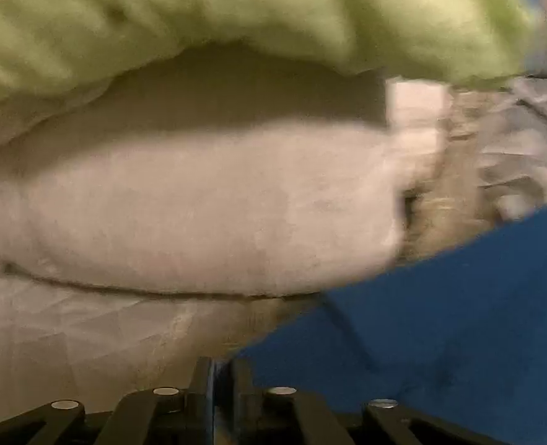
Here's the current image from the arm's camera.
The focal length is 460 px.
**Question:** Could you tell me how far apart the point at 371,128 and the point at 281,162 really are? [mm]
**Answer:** 54 mm

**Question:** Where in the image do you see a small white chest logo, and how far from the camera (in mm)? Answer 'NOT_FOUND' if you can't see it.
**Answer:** NOT_FOUND

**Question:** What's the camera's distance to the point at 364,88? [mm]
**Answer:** 235 mm

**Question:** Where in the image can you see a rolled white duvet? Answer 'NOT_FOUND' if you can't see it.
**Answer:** 178,204

